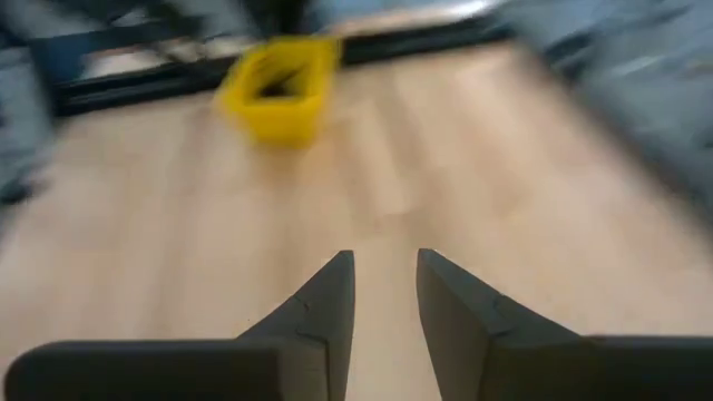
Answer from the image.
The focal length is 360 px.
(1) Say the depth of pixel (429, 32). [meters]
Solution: 0.612 metres
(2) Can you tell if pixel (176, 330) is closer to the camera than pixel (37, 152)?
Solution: Yes
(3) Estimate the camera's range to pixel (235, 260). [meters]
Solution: 0.360 metres
